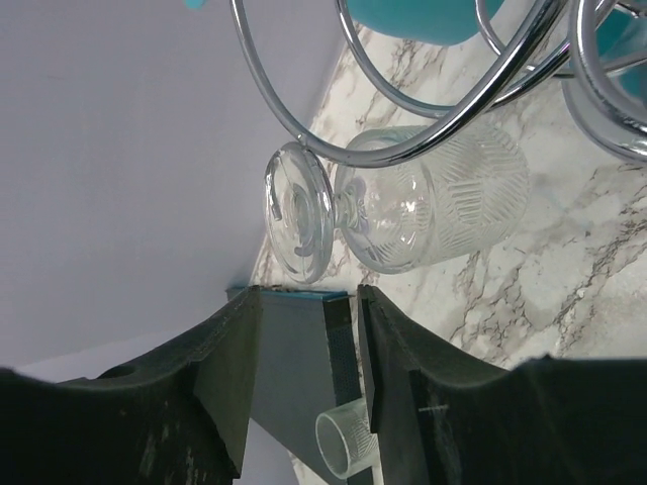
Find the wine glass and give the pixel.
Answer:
(435, 207)

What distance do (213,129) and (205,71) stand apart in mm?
91

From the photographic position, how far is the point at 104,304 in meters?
0.781

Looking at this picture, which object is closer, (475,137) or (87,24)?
(475,137)

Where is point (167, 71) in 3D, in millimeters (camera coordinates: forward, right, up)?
(458, -186, 203)

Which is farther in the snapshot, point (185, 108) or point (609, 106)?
point (185, 108)

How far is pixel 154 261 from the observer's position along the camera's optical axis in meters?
0.736

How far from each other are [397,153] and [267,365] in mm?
703

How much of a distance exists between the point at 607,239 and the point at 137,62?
1.580ft

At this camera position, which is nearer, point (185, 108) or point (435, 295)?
point (435, 295)

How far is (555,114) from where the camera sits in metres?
0.298

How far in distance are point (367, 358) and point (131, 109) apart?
47.5cm

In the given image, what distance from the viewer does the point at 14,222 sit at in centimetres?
53.8

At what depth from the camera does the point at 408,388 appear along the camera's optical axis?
0.064 meters

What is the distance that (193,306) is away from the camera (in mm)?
937

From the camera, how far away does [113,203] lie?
585 mm

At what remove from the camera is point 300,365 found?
625 mm

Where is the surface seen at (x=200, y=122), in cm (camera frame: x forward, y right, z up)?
(53.3, -17.0, 16.6)
